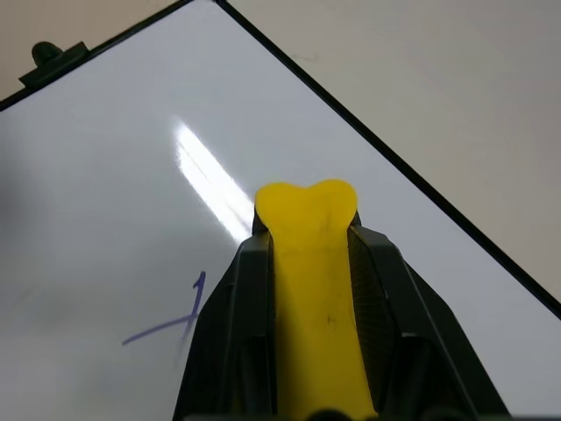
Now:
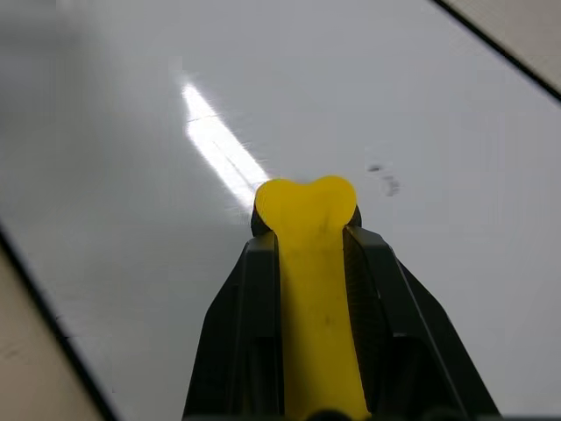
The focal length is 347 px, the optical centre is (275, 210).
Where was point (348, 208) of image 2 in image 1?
moved
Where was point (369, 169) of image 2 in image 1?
hidden
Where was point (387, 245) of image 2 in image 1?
on the gripper
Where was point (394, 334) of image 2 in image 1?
on the gripper
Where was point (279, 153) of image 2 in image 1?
hidden
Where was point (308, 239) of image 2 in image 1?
moved
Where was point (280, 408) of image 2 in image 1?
on the gripper
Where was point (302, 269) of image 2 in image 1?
moved
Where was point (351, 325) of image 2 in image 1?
on the gripper
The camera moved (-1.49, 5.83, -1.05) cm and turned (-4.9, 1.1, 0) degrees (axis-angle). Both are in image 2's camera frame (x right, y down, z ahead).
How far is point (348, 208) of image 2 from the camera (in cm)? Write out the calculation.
Match in image 1: it moved, so can't triangulate
Depth ≈ 10.6 cm
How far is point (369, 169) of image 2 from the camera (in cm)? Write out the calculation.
Match in image 1: hidden, so can't triangulate
Depth ≈ 14.5 cm
